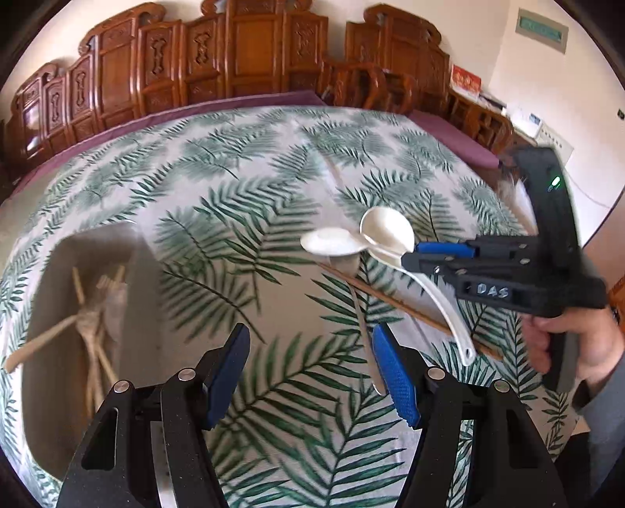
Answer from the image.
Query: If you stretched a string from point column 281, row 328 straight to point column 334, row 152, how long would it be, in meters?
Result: 0.288 metres
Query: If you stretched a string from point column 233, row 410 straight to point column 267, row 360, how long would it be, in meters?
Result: 0.045 metres
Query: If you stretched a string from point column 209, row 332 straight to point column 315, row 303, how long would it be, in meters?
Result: 0.086 metres
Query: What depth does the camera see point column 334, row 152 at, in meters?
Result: 0.346 metres
